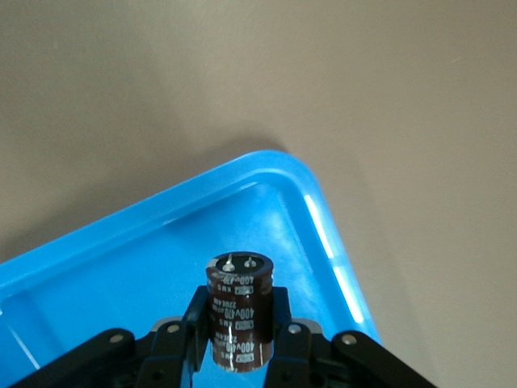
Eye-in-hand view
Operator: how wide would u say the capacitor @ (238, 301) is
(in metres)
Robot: 0.027
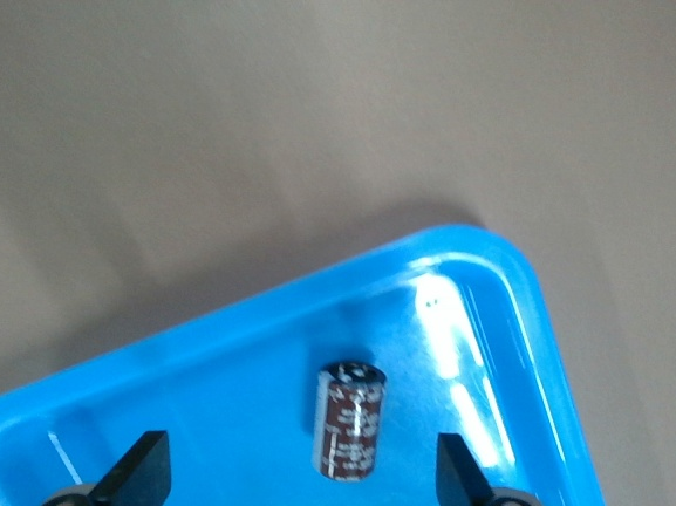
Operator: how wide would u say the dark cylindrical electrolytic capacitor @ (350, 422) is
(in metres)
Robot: 0.029
